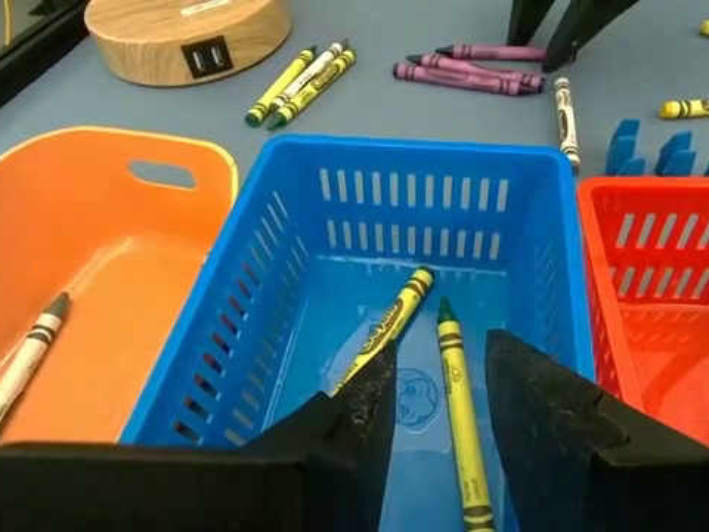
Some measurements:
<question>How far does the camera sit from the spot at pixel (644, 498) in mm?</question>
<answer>Approximately 47 millimetres.</answer>
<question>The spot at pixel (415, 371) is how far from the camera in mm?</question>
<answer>Approximately 178 millimetres.</answer>
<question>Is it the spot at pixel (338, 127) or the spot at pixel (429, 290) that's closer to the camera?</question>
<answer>The spot at pixel (429, 290).</answer>
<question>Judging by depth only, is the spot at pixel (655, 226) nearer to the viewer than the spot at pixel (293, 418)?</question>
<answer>No.</answer>
